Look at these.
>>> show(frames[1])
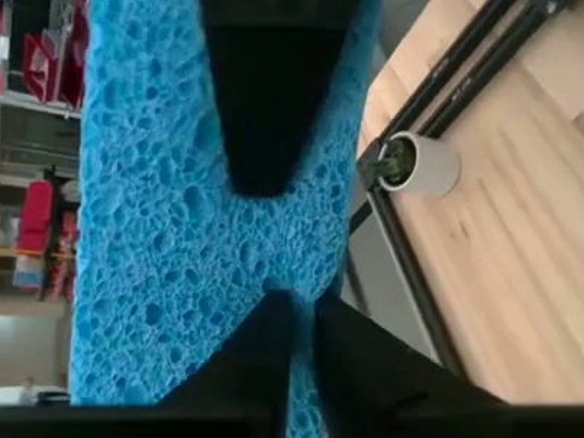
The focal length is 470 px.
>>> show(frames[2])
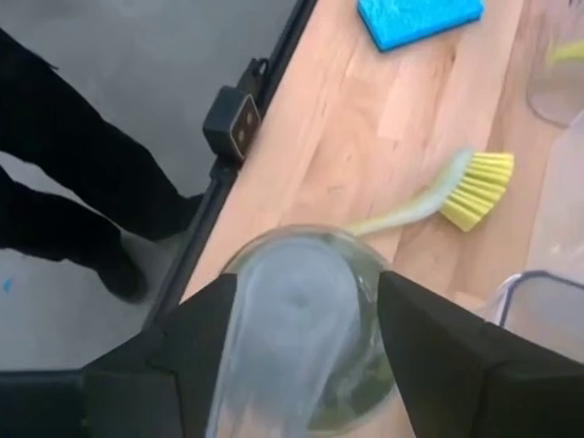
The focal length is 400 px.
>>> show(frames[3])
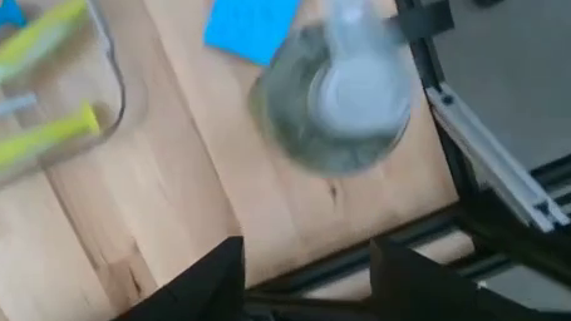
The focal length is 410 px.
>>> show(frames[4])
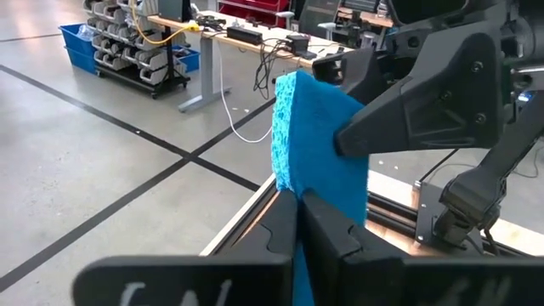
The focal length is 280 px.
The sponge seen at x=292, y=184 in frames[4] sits ten centimetres from the camera.
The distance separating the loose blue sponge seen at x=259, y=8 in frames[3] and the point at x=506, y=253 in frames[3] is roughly twenty-seven centimetres.
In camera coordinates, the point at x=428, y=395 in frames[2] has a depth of eight centimetres.
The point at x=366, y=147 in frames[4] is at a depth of twelve centimetres.
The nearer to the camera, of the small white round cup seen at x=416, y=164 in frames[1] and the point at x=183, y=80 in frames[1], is the point at x=183, y=80 in frames[1].
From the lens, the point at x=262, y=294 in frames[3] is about thirty-five centimetres away.
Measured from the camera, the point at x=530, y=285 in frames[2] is twenty-one centimetres away.
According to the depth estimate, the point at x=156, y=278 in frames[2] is one hundred seventeen centimetres from the camera.
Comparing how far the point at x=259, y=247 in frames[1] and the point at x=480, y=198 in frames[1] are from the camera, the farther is the point at x=480, y=198 in frames[1].
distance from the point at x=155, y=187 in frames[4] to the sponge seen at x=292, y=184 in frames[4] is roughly one hundred eighty-seven centimetres
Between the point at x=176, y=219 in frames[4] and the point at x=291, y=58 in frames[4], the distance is one hundred twenty-four centimetres.
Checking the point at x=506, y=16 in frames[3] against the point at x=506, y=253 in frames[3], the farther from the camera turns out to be the point at x=506, y=16 in frames[3].
